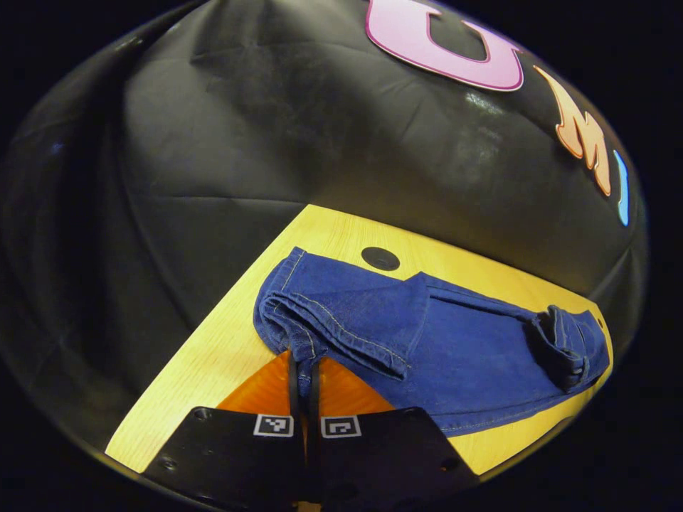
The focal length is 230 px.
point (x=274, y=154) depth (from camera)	13 in
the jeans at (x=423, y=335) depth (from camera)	7 in
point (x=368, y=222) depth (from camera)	15 in
